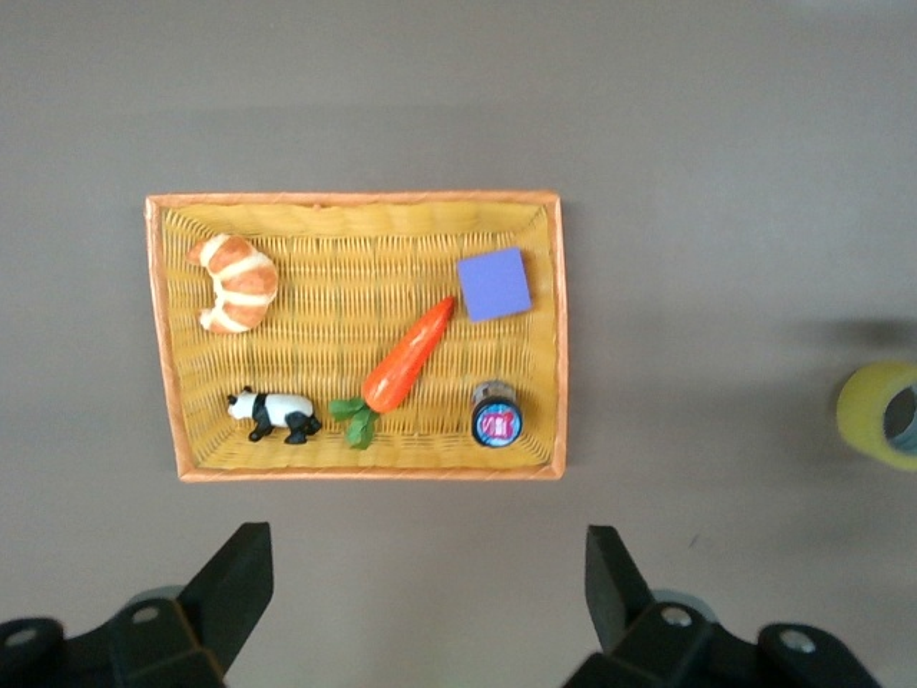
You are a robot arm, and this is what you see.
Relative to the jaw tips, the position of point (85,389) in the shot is higher.
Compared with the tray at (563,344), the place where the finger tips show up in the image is lower.
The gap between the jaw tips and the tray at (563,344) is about 15.4 inches.
